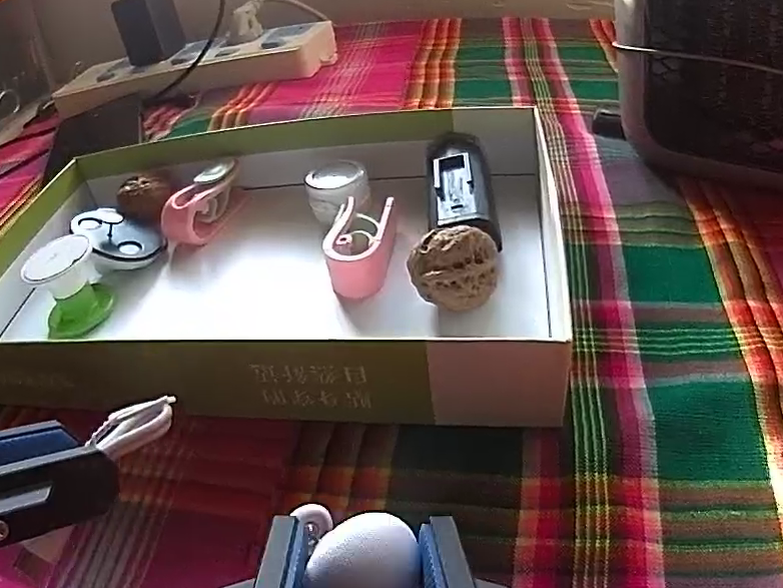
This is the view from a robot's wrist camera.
(1) Along the horizontal axis of the image, is the box @ [246, 353] left or right of the walnut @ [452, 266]?
Solution: left
(2) Do you think the walnut is narrow enough for the gripper fingers if they open to 0.01 m? Reply YES or NO.
Solution: NO
